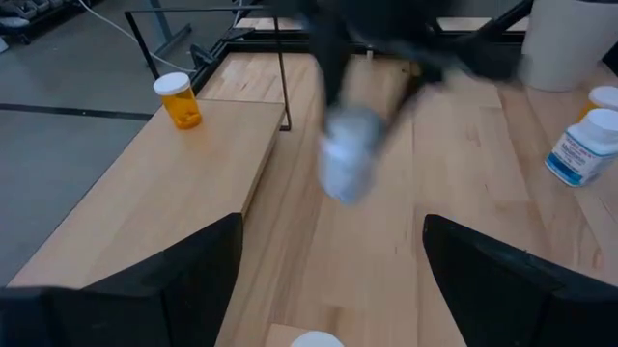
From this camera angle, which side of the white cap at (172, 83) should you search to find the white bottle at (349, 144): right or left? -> right
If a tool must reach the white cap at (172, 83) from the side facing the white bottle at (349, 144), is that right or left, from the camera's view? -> right
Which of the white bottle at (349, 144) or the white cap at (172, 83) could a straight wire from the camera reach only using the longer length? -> the white cap
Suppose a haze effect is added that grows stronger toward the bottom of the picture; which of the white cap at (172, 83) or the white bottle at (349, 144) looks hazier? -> the white bottle
